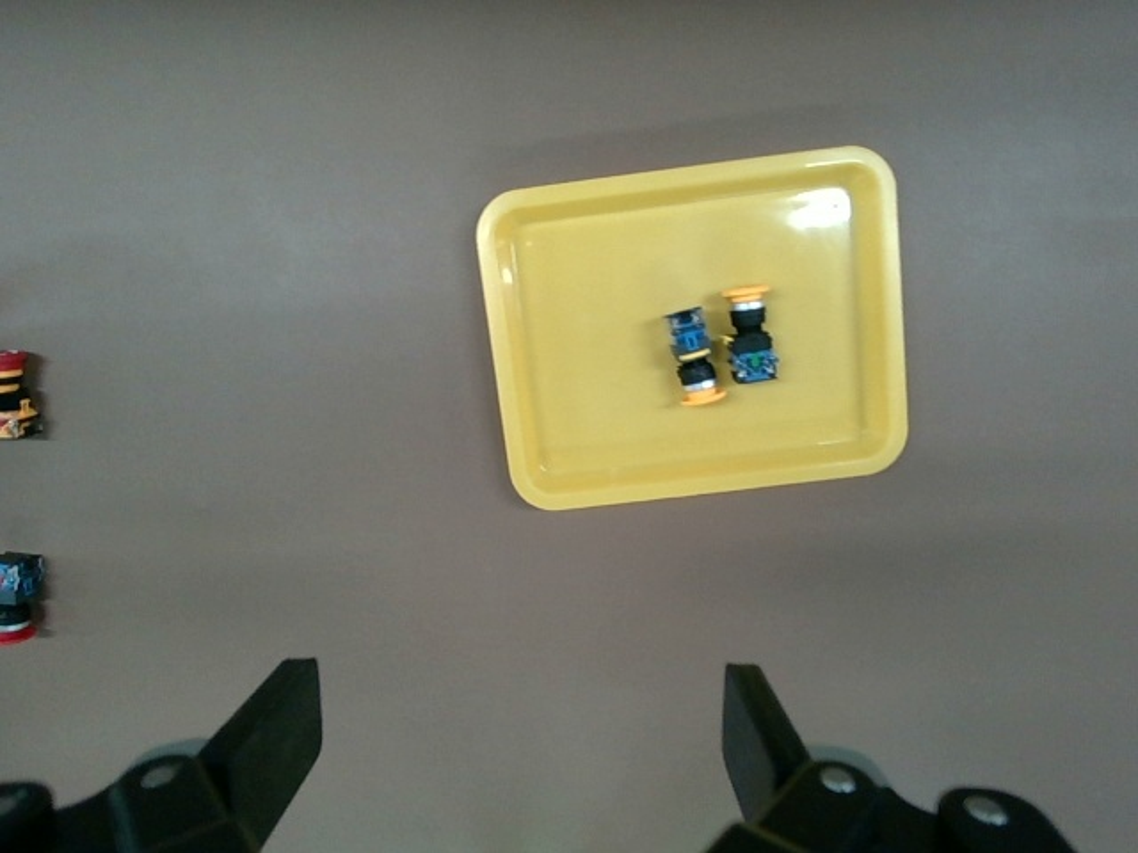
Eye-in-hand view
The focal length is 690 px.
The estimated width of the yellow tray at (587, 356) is 33.7 cm.
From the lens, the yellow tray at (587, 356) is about 59.3 cm away.
